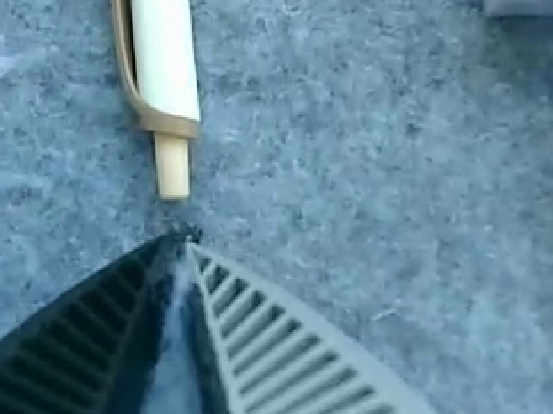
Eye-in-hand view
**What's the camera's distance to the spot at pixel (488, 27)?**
14.6 centimetres or so.

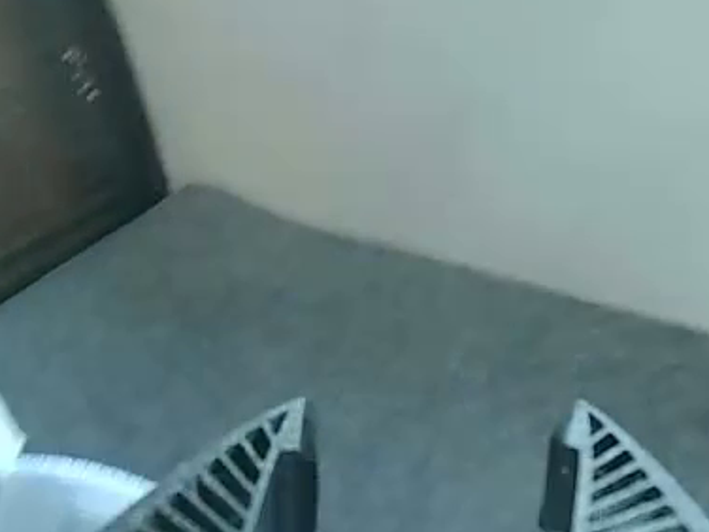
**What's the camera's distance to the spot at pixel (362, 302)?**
56.8 centimetres or so.

